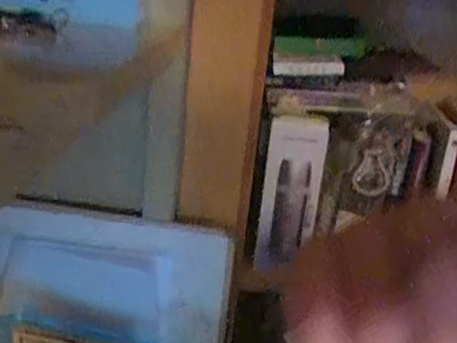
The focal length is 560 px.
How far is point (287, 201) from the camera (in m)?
0.781
